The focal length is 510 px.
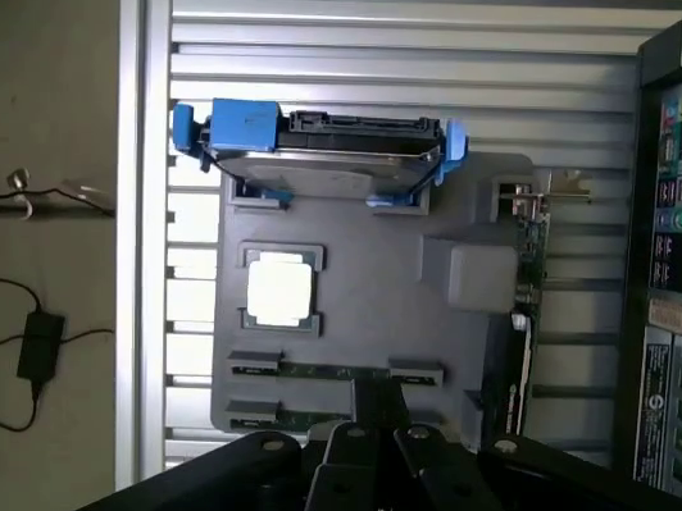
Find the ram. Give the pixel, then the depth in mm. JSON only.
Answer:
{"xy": [322, 369], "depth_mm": 355}

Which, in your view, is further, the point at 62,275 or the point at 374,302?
the point at 62,275

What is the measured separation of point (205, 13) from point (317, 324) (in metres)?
0.24

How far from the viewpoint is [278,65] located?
0.36m

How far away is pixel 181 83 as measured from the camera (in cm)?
35.9

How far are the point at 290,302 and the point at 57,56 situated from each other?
1.21 meters

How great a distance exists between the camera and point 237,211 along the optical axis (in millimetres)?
352

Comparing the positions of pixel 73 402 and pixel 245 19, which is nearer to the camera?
pixel 245 19

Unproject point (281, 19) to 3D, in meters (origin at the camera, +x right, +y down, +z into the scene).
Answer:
(-0.042, -0.168, 0.356)

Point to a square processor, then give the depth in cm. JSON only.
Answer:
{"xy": [280, 287], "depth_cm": 34.1}

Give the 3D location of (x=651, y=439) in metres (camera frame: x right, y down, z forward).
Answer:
(0.214, 0.127, 0.347)

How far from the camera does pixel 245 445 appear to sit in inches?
4.05

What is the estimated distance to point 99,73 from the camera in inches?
47.60

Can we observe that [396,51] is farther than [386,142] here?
Yes

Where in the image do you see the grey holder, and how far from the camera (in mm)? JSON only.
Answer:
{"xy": [376, 297], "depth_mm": 354}

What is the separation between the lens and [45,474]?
1257mm

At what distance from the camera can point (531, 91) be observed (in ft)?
1.16

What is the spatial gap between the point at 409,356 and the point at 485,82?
200 millimetres

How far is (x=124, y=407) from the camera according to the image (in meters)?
0.37

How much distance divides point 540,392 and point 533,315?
0.11 meters
